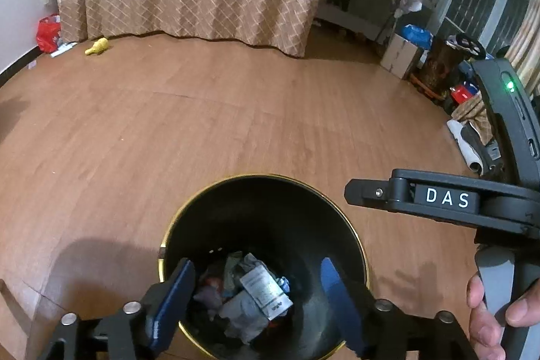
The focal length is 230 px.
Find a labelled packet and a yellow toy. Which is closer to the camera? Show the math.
Labelled packet: at (260, 295), depth ≈ 41.3 cm
Yellow toy: at (97, 46), depth ≈ 96.3 cm
Depths: 41.3 < 96.3
Closer to the camera: labelled packet
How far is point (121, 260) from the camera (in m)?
0.45
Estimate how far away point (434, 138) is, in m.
1.14
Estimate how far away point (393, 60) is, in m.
1.60
